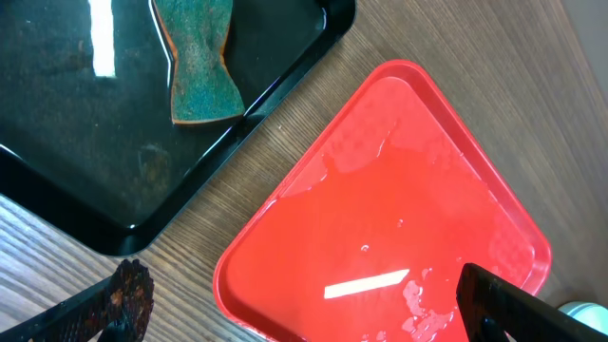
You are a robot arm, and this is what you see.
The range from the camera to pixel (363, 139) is 31 cm.
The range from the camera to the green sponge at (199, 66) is 22 cm.
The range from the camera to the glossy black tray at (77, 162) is 22 cm.
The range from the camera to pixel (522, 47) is 37 cm.
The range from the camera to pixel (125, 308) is 8 cm.
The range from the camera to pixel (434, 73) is 33 cm.
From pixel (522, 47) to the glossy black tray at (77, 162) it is 48 cm.
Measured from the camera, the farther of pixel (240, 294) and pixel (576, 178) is pixel (576, 178).
